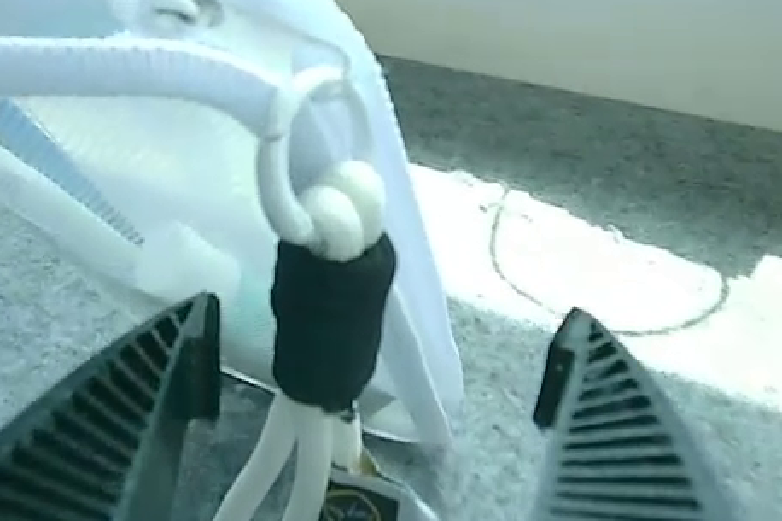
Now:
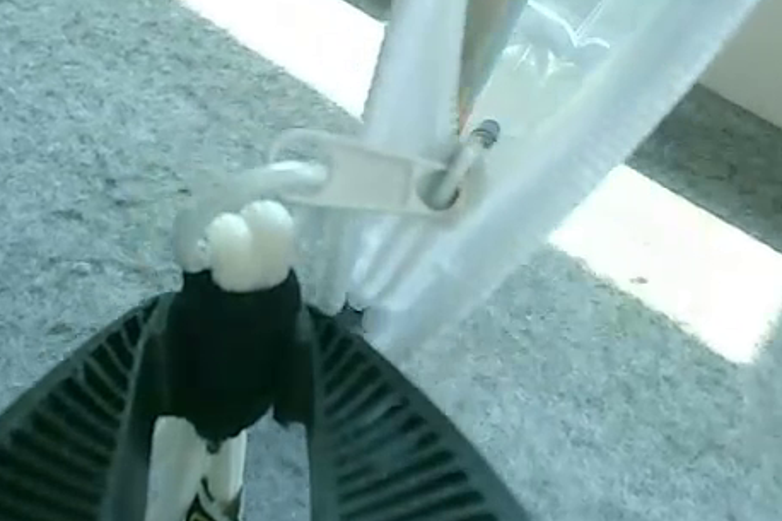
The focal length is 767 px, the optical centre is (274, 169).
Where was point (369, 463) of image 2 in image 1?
on the gripper
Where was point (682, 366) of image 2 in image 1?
out of view
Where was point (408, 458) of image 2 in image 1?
on the gripper
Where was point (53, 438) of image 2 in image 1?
on the gripper
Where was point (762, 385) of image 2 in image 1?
out of view
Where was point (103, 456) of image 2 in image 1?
on the gripper
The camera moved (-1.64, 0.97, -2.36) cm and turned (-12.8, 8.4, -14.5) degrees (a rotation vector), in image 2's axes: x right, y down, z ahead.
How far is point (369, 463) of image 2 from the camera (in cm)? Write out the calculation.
Match in image 1: it moves with the camera, so can't triangulate
Depth by eye ≈ 8.9 cm
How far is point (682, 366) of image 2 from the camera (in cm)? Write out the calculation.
Match in image 1: out of view, so can't triangulate
Depth by eye ≈ 30.5 cm
